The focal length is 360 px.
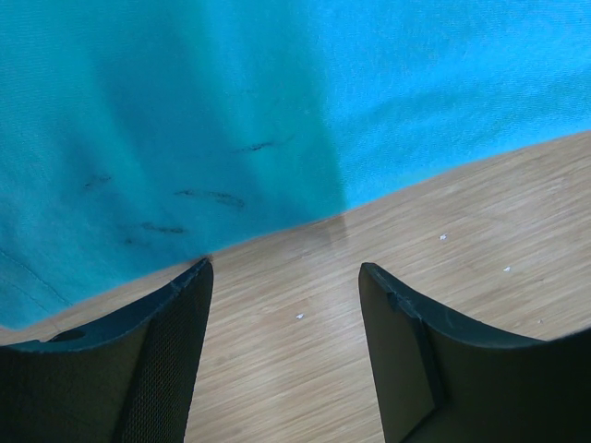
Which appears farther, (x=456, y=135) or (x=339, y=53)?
(x=456, y=135)

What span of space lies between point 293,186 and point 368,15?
61mm

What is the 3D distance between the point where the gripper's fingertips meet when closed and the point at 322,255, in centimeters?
2.2

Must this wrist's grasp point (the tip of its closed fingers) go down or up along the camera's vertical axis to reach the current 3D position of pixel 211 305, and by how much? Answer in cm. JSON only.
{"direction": "down", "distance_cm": 1.9}

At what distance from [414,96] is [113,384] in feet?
0.400

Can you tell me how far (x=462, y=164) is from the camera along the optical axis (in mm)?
145

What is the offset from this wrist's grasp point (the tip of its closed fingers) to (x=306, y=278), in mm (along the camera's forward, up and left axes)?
(21, -7, -8)

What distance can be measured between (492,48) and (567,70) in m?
0.035

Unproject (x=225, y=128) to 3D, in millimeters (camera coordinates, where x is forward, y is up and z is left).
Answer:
(120, 31, 23)

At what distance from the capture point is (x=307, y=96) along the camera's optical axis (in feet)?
0.392

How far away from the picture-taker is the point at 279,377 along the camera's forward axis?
8.09 inches

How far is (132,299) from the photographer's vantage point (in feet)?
0.494

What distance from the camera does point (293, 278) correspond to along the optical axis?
168 millimetres

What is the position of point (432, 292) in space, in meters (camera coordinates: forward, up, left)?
(0.201, -0.038, -0.076)

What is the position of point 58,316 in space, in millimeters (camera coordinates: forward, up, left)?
(145, -37, 96)

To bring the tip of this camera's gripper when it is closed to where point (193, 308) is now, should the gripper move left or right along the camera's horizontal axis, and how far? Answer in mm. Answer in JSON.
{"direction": "left", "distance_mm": 30}

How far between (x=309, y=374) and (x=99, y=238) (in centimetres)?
14.0

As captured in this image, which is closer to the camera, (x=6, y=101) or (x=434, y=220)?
(x=6, y=101)

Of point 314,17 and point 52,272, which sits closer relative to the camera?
point 314,17

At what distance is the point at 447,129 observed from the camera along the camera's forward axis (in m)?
0.135

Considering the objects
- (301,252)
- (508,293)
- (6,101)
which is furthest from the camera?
(508,293)

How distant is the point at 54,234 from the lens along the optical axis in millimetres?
125

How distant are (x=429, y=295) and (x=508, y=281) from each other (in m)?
0.054

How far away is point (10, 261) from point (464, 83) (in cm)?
17.1

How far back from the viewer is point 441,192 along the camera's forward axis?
0.164 meters

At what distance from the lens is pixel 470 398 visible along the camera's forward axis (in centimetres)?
6.1

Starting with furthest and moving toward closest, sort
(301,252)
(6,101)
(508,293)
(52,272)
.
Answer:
1. (508,293)
2. (301,252)
3. (52,272)
4. (6,101)
